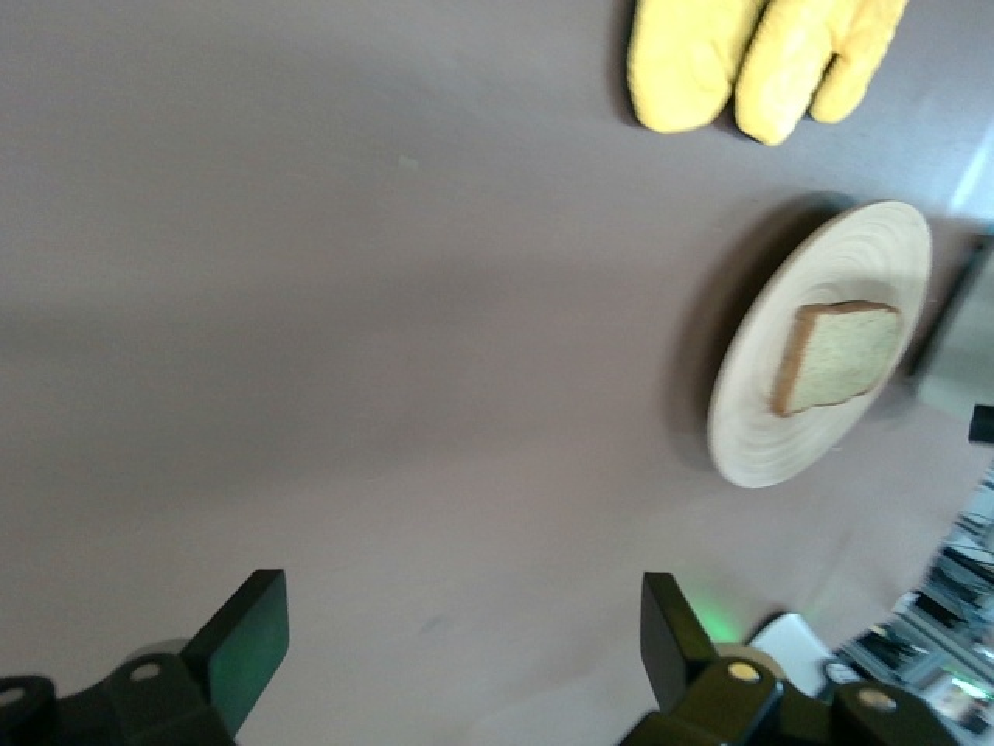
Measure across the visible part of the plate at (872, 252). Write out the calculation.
Physical span ≈ 30.1 cm
Opposite edges: (725, 478), (913, 209)
Apparent span = √((913 - 725)² + (478 - 209)²) = 328 px
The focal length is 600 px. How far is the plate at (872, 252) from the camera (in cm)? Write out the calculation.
Distance = focal length × physical span / apparent span = 600 × 30.1 / 328 = 55.1 cm
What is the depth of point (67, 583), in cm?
32.8
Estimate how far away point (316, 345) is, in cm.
34.5
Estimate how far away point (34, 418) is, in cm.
28.4
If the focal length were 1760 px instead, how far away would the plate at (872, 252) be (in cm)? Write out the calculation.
Distance = focal length × physical span / apparent span = 1760 × 30.1 / 328 = 161.5 cm
